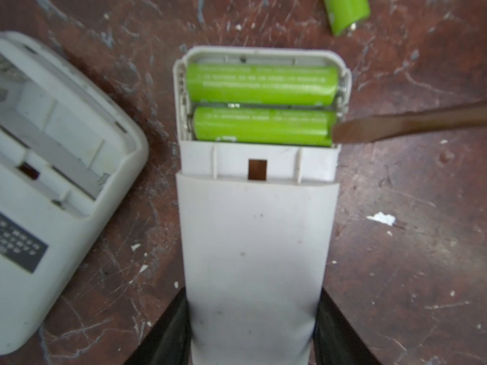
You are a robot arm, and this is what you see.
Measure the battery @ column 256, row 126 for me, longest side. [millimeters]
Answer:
41 millimeters
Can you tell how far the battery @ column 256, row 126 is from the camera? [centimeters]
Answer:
6.1 centimeters
